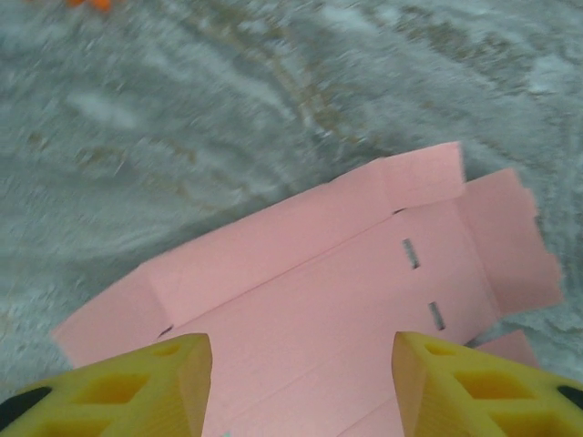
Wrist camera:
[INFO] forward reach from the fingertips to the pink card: 10 centimeters
